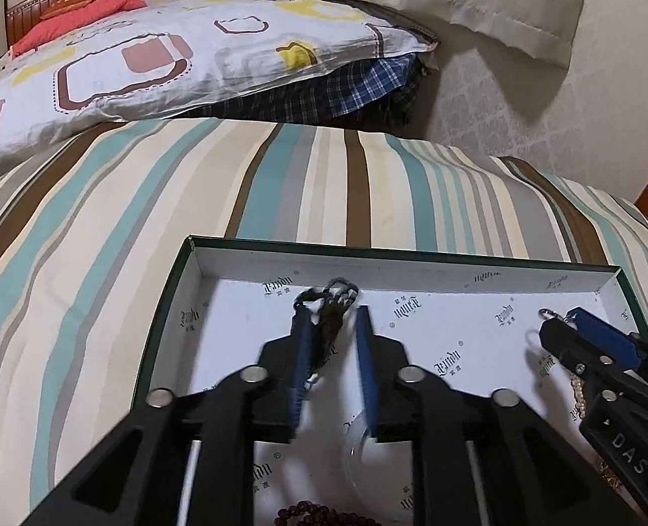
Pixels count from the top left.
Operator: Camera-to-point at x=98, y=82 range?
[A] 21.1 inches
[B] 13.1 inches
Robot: B
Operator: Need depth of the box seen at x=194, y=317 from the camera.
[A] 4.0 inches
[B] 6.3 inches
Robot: B
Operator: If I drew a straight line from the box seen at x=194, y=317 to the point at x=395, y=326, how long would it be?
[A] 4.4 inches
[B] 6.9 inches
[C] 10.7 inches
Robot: A
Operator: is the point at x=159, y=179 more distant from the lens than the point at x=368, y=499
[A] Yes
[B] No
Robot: A
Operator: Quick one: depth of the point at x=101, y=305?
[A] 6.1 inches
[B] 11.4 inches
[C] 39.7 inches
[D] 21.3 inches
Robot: A
